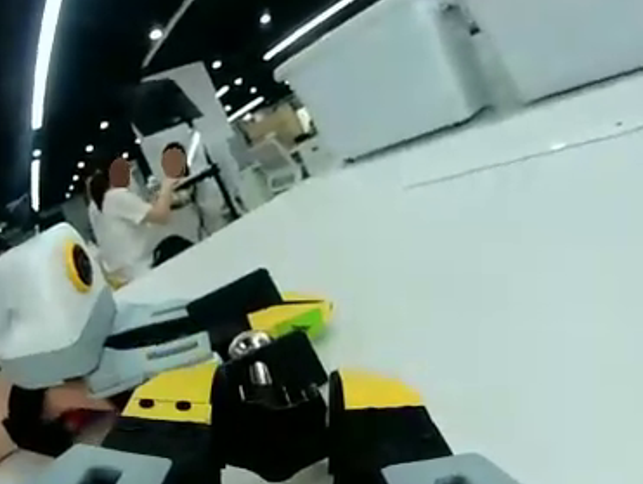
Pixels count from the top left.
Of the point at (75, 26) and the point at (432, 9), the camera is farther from the point at (75, 26).
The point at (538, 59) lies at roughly 19.2 inches from the camera.
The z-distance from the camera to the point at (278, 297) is 7.9 inches.
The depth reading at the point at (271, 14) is 169.3 inches.
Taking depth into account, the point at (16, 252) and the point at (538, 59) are 27.6 inches apart.
